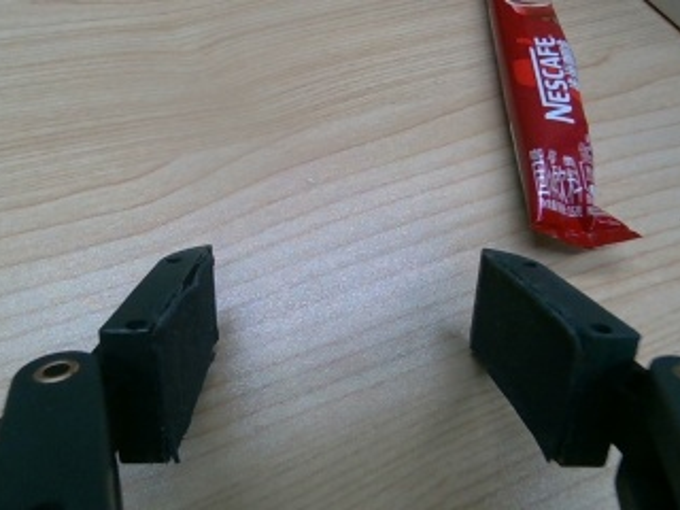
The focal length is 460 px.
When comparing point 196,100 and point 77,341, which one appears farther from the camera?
point 196,100

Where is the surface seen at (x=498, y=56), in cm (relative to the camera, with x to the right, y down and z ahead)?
(5.3, -6.7, 15.9)

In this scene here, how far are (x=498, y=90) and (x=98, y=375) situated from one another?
0.15 meters

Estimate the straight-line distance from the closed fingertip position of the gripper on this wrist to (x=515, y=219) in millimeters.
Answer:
55

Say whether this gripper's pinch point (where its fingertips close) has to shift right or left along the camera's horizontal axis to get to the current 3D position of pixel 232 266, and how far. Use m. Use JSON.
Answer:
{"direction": "left", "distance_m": 0.028}

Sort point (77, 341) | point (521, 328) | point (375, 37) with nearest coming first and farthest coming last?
point (521, 328)
point (77, 341)
point (375, 37)

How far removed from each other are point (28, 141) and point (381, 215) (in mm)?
107

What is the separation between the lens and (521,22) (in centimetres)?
15.7

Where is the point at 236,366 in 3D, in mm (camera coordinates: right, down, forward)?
(-24, 26, 104)

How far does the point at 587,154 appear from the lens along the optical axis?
131 millimetres

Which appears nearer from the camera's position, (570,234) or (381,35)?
(570,234)

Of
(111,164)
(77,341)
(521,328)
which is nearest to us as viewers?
(521,328)

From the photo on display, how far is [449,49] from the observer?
0.551 ft

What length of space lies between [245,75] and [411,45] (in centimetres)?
6.1

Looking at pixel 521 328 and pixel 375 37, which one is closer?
pixel 521 328

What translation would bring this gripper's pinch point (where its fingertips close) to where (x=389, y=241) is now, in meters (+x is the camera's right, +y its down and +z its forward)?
(0.013, -0.011, 0.011)

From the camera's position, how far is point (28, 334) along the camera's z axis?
0.335ft

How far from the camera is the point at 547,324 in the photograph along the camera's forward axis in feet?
0.24

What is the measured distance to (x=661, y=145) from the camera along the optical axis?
152 mm

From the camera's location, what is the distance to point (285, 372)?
0.10m

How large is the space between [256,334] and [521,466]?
0.209ft

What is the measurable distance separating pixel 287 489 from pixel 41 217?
0.09m

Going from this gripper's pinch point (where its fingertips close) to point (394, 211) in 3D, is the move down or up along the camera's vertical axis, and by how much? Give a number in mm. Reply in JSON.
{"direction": "up", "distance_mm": 20}

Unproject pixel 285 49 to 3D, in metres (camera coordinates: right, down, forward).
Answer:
(-0.019, -0.072, 0.161)

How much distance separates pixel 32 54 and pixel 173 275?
0.13 metres

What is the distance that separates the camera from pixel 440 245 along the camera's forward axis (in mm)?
126

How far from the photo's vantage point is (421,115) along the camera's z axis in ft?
0.49
